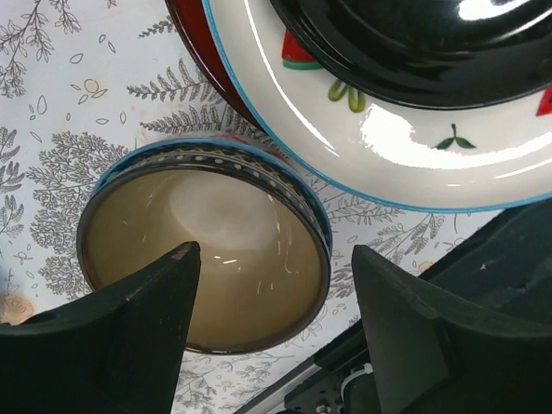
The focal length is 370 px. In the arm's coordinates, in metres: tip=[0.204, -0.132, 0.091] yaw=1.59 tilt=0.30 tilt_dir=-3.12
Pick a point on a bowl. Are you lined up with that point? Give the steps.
Bowl: pixel (224, 193)
Spot straight below the gripper: (277, 164)
Offset right in the image ≈ -0.028 m
Offset up in the image ≈ -0.006 m
Image right, in the arm's axes = (cos(yaw), sin(yaw)) = (cos(1.59), sin(1.59)) = (-0.019, 1.000)
Image up, in the arm's axes = (-sin(yaw), cos(yaw)) = (-1.000, -0.019)
Move = offset right × image right + offset up × image up = -0.028 × (-0.019, 1.000) + (-0.006) × (-1.000, -0.019) = (0.007, -0.028) m
Goal = tip + move = (0.204, -0.132) + (0.007, -0.028) = (0.211, -0.160) m
Length of the move = √(0.007² + (-0.028)²) = 0.029 m
Lined up (within 0.02 m)? 0.029 ≥ 0.02, so no
